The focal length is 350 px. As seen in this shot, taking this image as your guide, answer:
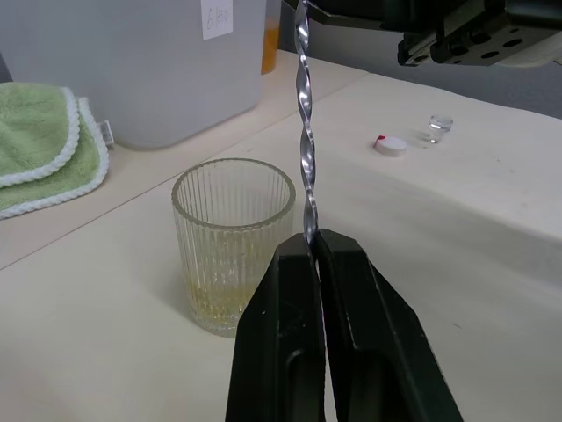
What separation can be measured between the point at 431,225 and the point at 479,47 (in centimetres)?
21.8

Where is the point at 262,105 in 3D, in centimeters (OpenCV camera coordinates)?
(-2.8, -15.6, 53.0)

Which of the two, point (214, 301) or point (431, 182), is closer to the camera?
point (214, 301)

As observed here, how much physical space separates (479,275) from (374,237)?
0.087 meters

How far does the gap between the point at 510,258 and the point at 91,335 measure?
0.328m

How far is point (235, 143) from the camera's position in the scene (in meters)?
0.434

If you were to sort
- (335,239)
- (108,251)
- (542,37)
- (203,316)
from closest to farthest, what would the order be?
(335,239), (542,37), (203,316), (108,251)

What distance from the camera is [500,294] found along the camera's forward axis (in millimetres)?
263

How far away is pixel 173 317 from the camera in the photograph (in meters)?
0.234

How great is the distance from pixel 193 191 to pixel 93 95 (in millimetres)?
242

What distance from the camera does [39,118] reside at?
0.320m

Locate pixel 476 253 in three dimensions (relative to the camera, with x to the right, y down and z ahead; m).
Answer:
(0.168, 0.039, 0.297)

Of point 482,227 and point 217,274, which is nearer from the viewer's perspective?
point 217,274

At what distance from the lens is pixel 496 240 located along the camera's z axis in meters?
0.312

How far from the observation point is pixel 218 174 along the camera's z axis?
0.214 m

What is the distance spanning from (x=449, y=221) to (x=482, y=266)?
0.189 ft

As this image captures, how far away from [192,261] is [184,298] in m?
0.071

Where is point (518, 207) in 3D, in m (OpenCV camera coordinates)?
(0.245, 0.000, 0.355)

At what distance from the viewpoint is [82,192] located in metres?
0.327

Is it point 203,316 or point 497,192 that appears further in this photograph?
point 497,192

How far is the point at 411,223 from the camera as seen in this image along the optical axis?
1.065ft

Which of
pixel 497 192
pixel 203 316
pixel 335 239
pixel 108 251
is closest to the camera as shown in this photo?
pixel 335 239

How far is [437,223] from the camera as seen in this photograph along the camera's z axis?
1.072ft
